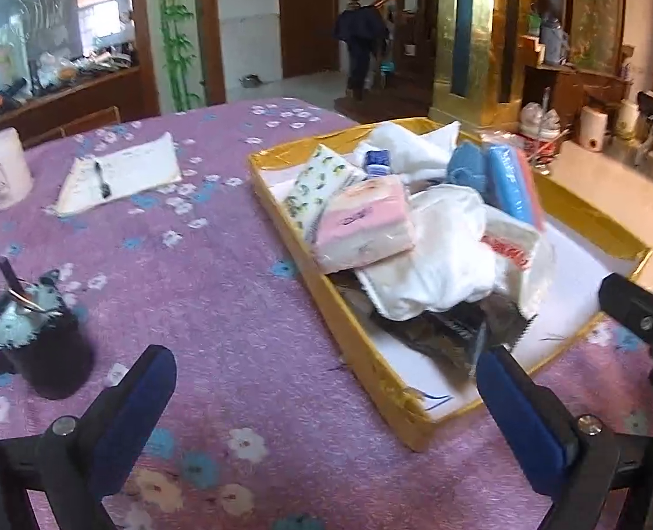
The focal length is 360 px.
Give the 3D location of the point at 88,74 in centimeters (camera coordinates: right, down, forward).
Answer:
(-81.3, -63.2, 88.2)

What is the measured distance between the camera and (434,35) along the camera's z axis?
2.88m

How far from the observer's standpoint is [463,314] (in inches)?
7.35

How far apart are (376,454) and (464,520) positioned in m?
0.06

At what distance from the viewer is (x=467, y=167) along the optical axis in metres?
0.25

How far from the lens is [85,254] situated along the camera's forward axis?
29.1 cm

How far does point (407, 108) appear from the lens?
8.766ft

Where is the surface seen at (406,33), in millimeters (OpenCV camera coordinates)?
(844, -2400, 3093)

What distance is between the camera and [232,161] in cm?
44.4

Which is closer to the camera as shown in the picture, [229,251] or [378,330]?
[378,330]

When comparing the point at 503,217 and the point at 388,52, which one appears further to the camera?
the point at 388,52

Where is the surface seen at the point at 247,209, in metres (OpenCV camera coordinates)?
(-0.079, -0.055, 0.347)

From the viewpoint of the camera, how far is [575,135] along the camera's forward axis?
2729 millimetres

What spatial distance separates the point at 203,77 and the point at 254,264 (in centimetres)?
123.8

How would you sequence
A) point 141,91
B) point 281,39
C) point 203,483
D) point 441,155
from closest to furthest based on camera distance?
point 203,483 < point 441,155 < point 141,91 < point 281,39

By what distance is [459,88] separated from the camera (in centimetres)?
187.7

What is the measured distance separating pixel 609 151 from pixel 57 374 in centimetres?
414.3

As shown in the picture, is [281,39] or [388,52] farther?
[281,39]

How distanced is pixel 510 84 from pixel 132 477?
2416 millimetres

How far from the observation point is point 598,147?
2615 millimetres

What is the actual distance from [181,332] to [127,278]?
85mm

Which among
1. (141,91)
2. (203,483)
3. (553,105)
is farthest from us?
(553,105)

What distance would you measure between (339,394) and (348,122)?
1.571ft
